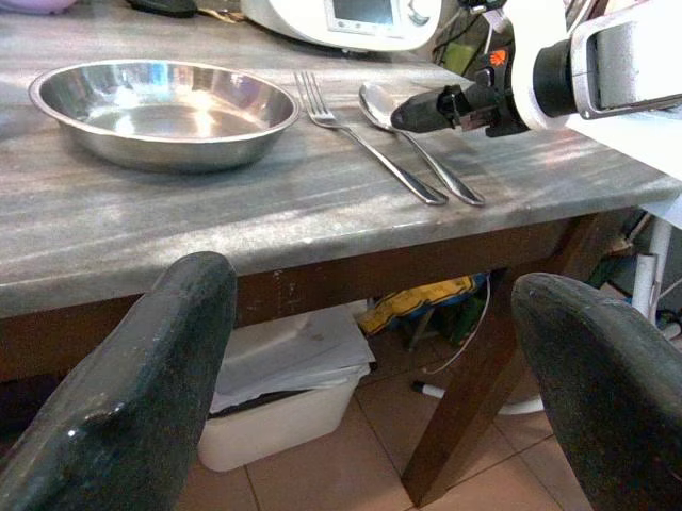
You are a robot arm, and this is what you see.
lens-to-point at (49, 259) distance ... 7.3 in
viewer distance to the point at (650, 52) ... 8.7 in
estimated depth of the point at (627, 179) ... 15.2 in
